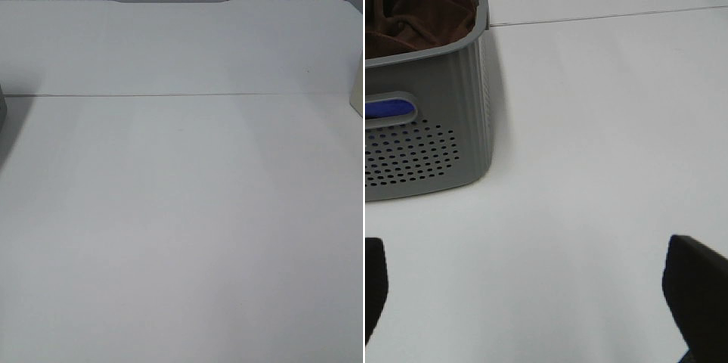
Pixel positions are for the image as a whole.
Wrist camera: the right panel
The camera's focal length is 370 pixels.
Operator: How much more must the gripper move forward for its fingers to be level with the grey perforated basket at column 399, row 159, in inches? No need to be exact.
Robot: 10 in
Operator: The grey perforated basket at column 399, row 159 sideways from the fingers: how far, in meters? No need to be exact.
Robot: 0.12 m to the left
